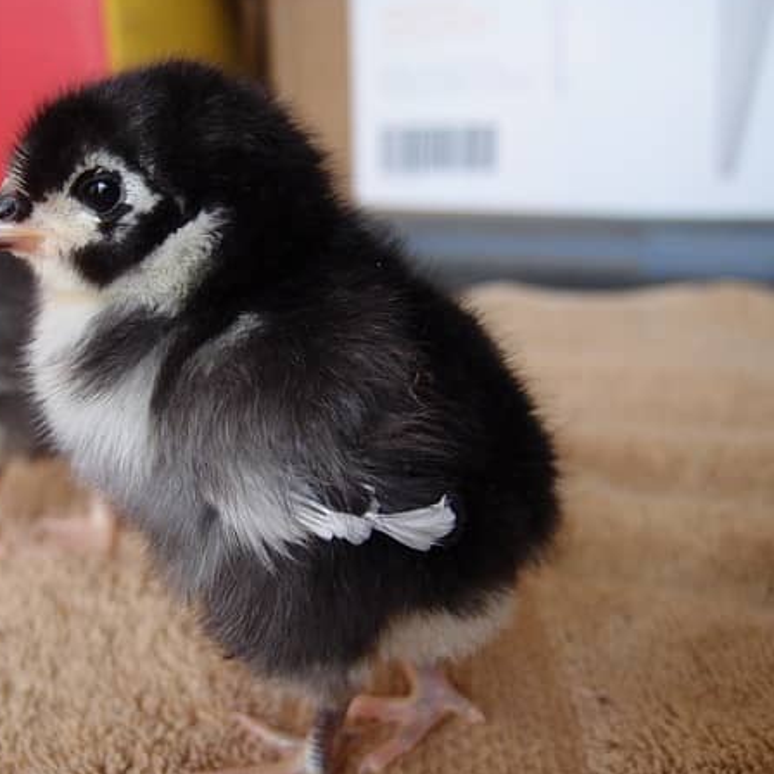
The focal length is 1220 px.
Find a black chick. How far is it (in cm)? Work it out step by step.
Location: (270, 399)
Edge pixels: (83, 88), (467, 716)
Size in pixels = √((467 - 83)² + (716 - 88)²) = 736 px
Actual size ≈ 9.0 cm
Distance = focal length × actual size / size in pixels = 1220 × 9.0 / 736 = 14.9 cm
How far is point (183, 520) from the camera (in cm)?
14.9
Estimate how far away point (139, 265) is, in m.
0.152
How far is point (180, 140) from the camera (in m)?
0.148
